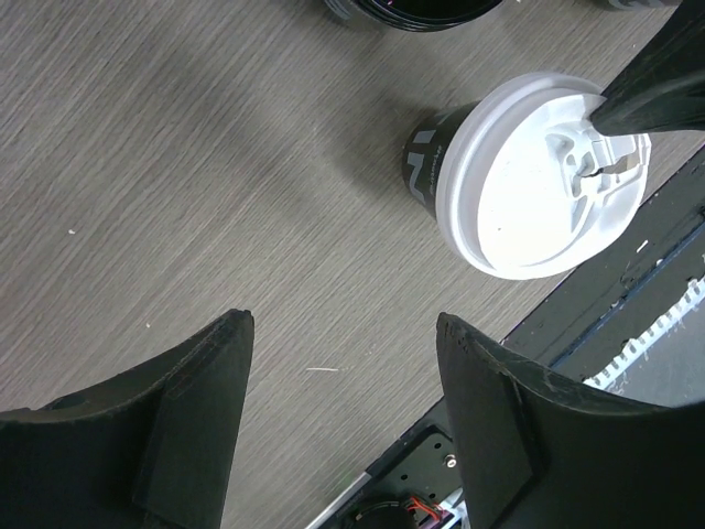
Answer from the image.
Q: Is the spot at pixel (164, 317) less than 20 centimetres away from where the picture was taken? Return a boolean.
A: false
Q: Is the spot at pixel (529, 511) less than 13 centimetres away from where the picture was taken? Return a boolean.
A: true
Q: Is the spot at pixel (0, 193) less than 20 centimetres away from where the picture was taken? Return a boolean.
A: false
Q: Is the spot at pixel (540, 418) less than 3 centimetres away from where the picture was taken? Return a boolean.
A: false
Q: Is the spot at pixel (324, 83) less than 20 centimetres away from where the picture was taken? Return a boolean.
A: false
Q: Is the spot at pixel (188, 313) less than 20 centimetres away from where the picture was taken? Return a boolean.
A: false
